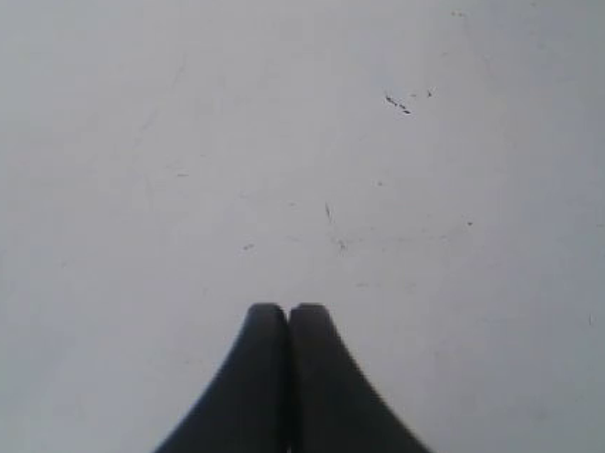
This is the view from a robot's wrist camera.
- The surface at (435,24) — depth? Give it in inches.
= 13.8
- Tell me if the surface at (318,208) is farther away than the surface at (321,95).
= no
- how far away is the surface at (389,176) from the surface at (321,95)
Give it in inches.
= 2.2
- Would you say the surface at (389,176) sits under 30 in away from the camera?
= yes
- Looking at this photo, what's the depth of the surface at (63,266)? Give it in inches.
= 9.9
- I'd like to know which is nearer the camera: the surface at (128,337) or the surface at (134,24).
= surface at (128,337)
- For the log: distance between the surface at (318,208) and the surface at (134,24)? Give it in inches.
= 5.8
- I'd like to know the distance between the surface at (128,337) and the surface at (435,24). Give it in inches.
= 8.6
